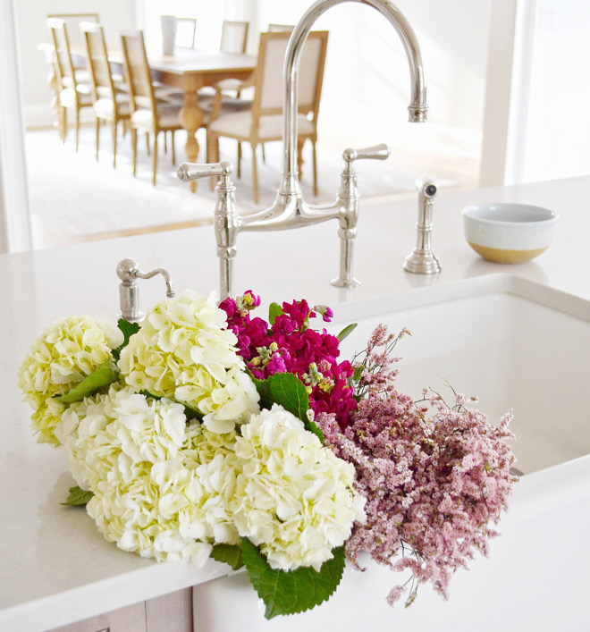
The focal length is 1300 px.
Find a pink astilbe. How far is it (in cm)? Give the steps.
Location: (423, 477)
Edges: (380, 330), (447, 593)
Size in pixels = sqrt((447 - 380)^2 + (593 - 330)^2) = 271 px
Actual size: about 27.6 cm
Distance from the camera = focal length * actual size / size in pixels = 1300 * 27.6 / 271 = 132.4 cm
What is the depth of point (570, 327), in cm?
195.8
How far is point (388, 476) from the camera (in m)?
1.330
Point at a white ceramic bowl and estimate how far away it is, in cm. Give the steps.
Location: (509, 231)
Edges: (464, 228), (552, 232)
Size in pixels = sqrt((552 - 464)^2 + (232 - 228)^2) = 88 px
Actual size: about 14.1 cm
Distance from the camera = focal length * actual size / size in pixels = 1300 * 14.1 / 88 = 208.3 cm
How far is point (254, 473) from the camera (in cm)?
126.1
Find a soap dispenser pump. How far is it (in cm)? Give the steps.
Location: (133, 289)
Edges: (125, 319), (136, 261)
Size in pixels = sqrt((136 - 125)^2 + (319 - 261)^2) = 59 px
Actual size: about 7.6 cm
Distance from the camera = focal length * actual size / size in pixels = 1300 * 7.6 / 59 = 167.5 cm
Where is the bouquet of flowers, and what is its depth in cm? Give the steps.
Location: (265, 448)
Edges: (19, 376), (498, 512)
Size in pixels = sqrt((498 - 19)^2 + (512 - 376)^2) = 498 px
Actual size: about 49.9 cm
Distance from the camera = focal length * actual size / size in pixels = 1300 * 49.9 / 498 = 130.3 cm
